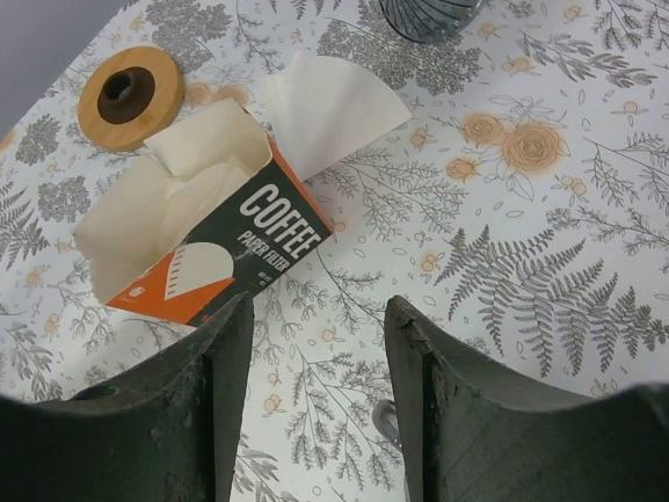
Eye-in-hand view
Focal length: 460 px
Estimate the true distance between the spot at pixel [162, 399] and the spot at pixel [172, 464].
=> Roughly 10 mm.
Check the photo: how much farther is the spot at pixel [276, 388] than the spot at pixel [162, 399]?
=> Roughly 281 mm.
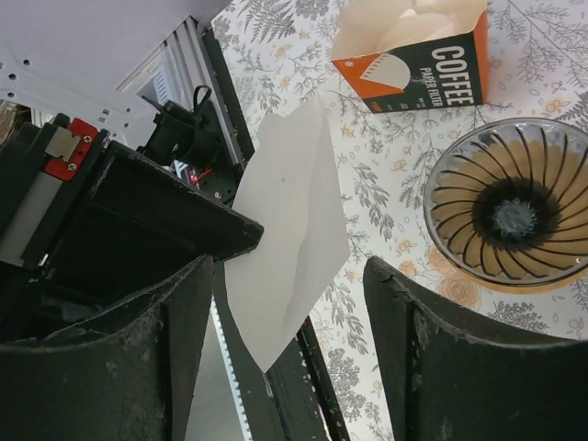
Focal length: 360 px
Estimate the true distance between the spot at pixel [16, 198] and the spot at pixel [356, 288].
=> Roughly 382 mm.
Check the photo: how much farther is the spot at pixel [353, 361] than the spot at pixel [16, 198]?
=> Roughly 322 mm.
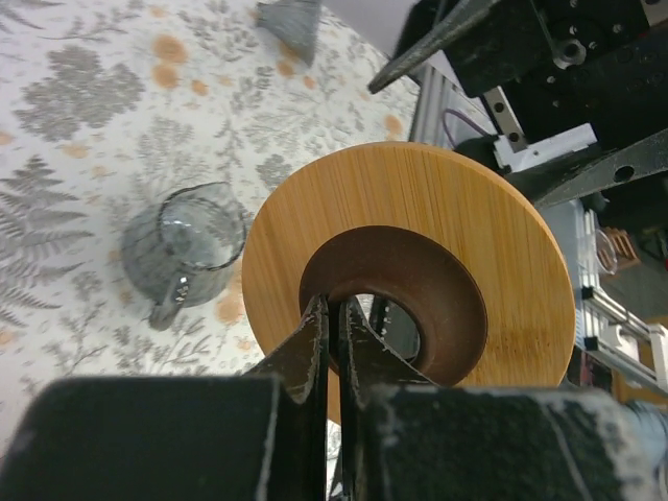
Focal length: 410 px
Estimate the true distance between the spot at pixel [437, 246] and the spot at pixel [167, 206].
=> Roughly 271 mm.
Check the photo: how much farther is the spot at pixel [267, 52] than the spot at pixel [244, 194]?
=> Roughly 86 mm.
